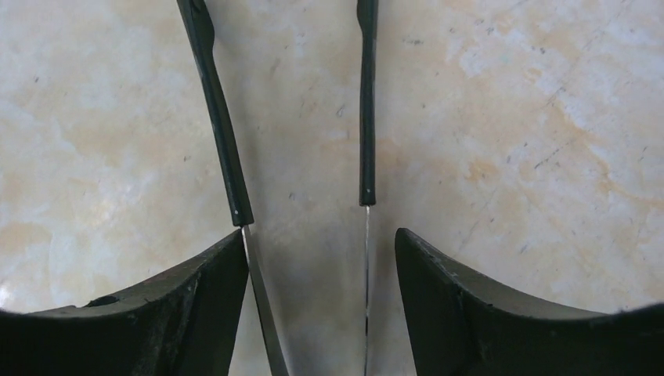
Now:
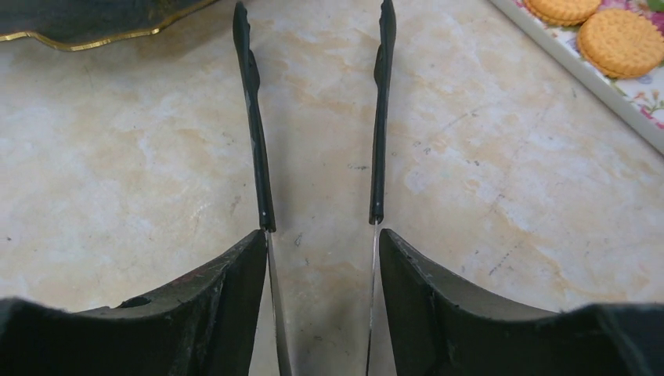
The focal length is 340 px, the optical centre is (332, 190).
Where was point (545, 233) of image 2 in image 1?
[601, 133]
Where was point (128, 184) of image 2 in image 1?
[158, 33]
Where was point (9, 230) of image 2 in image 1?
[35, 70]
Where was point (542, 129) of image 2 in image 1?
[624, 19]
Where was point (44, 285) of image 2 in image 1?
[76, 130]
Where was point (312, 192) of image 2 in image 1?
[359, 62]
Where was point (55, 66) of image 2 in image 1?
out of view
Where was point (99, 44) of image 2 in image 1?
out of view
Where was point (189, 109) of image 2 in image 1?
out of view
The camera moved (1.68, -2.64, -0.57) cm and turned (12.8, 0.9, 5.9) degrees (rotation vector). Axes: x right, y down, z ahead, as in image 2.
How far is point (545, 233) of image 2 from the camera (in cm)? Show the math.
Same point in image 1: (601, 133)
Lens distortion: small
Corrected for the turn = (601, 133) rotated by (-12.8, -0.9, -5.9) degrees = (584, 183)
Parallax in y = 183 − 233 = -50 px
Pixels from centre = 183 − 190 = -7 px
Depth = (focal length × move down − pixels from centre × move ahead) ÷ parallax = (340 × (-2.64) − (-7) × (-0.57)) ÷ (-50) = (-897.6 − 3.99) ÷ (-50) = -901.59 ÷ (-50) = 18.0 cm
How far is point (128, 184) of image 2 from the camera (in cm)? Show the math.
Same point in image 1: (158, 33)
Lens distortion: small
Corrected for the turn = (158, 33) rotated by (-12.8, -0.9, -5.9) degrees = (153, 134)
Parallax in y = 134 − 184 = -50 px
Pixels from centre = 134 − 190 = -56 px
Depth = (focal length × move down − pixels from centre × move ahead) ÷ parallax = (340 × (-2.64) − (-56) × (-0.57)) ÷ (-50) = (-897.6 − 31.92) ÷ (-50) = -929.52 ÷ (-50) = 18.6 cm
